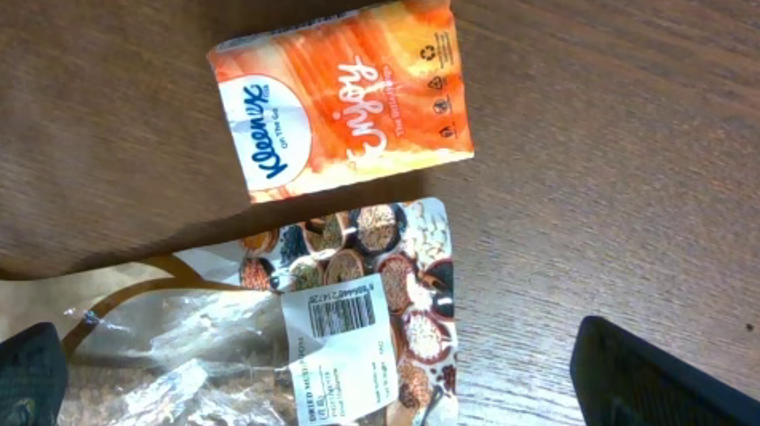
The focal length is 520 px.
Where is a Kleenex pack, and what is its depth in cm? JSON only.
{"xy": [345, 101], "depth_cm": 15.8}
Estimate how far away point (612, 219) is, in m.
0.197
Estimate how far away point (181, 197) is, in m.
0.200
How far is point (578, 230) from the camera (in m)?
0.199
